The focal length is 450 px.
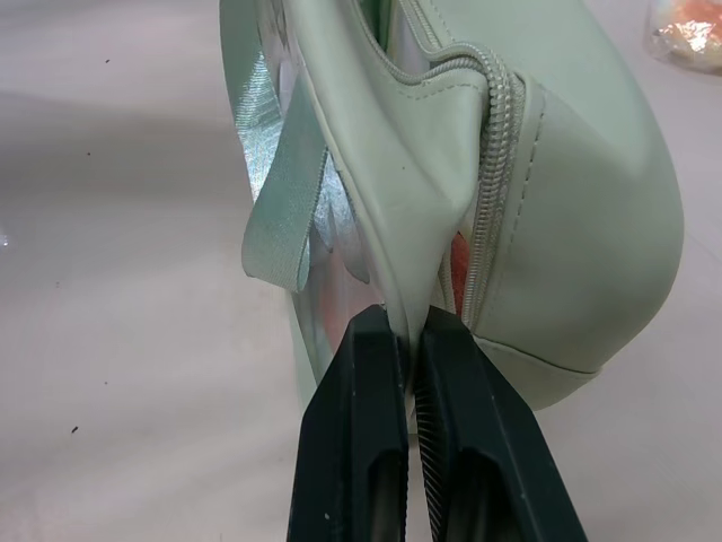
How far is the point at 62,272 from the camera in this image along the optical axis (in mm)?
232

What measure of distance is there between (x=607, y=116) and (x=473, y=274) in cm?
4.1

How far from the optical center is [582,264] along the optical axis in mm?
94

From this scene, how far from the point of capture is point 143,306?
0.225 m

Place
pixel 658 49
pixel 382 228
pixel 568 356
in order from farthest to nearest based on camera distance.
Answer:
pixel 658 49 > pixel 568 356 > pixel 382 228

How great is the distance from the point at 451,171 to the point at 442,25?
0.121 feet

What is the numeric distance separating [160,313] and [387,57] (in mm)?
177

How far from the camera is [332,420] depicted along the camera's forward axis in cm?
6.5

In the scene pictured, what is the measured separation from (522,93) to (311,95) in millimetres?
38

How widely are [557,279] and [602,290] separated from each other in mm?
10

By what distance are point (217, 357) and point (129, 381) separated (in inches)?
1.57

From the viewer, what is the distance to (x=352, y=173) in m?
0.077

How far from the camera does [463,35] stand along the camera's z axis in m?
0.092

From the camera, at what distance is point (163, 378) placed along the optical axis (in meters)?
0.206

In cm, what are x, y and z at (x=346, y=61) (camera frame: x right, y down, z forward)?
(-0.1, -3.8, 8.2)

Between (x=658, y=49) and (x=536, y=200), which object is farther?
(x=658, y=49)

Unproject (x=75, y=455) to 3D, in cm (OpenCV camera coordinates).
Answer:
(-11.7, 7.8, 18.6)

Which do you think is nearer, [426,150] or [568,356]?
[426,150]

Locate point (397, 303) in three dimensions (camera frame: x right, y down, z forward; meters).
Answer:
(0.008, 0.006, 0.079)

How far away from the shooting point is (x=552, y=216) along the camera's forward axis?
8.8 cm

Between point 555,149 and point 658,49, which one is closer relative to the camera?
point 555,149

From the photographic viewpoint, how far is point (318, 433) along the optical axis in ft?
0.210

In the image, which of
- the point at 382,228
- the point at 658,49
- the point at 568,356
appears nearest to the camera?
the point at 382,228
